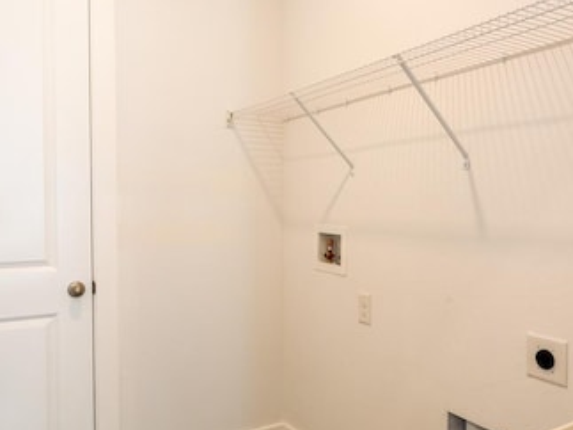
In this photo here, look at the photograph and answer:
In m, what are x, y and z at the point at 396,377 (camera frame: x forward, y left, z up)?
(1.89, -0.41, -0.60)

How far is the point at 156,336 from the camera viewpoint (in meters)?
2.33

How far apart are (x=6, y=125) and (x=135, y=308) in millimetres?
866

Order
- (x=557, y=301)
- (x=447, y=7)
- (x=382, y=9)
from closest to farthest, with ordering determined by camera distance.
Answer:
1. (x=557, y=301)
2. (x=447, y=7)
3. (x=382, y=9)

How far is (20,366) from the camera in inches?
82.4

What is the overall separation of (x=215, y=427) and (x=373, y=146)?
1487mm

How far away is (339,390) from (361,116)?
114 cm

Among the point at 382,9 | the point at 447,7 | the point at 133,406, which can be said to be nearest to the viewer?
the point at 447,7

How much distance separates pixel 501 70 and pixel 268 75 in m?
1.34

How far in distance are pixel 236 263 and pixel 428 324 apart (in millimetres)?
1051

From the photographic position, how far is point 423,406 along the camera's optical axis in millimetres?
1769

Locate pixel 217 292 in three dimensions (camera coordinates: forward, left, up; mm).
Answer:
(2459, 312, -358)

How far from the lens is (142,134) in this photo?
229cm

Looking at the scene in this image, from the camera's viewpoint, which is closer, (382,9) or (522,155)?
(522,155)

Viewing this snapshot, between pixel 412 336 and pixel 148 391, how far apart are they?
120cm

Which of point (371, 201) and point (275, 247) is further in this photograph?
point (275, 247)

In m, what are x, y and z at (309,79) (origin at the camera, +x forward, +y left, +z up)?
(2.38, -0.11, 0.61)

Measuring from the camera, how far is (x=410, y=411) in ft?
5.99

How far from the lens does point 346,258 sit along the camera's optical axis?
2.14m

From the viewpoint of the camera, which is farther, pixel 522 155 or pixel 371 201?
pixel 371 201

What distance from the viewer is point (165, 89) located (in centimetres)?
234

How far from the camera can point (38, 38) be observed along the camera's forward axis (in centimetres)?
209

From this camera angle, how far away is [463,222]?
1.60m
